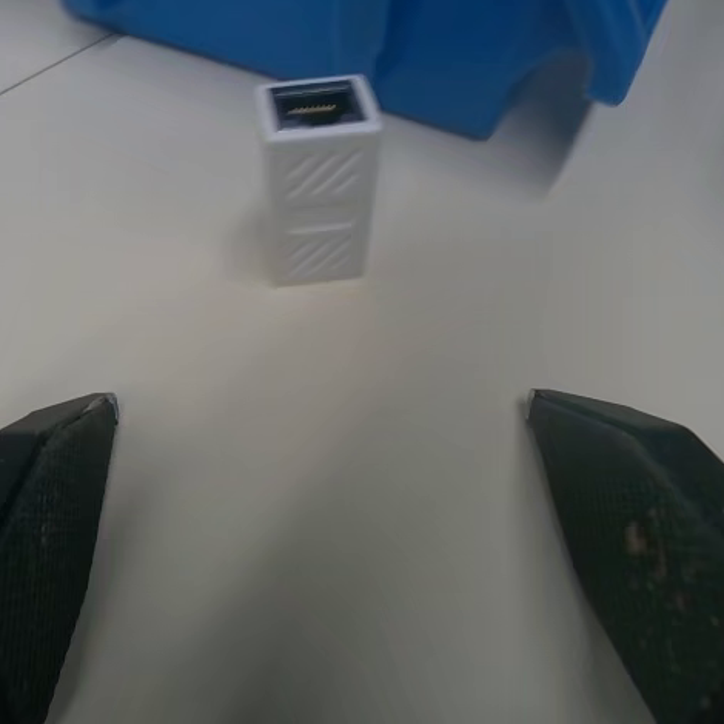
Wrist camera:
What's the depth of the coupler in this frame? Measure in millimeters.
107
For my lab report, what is the width of the coupler? Measure in millimeters.
20
How long is it, the coupler? Measure in millimeters.
38
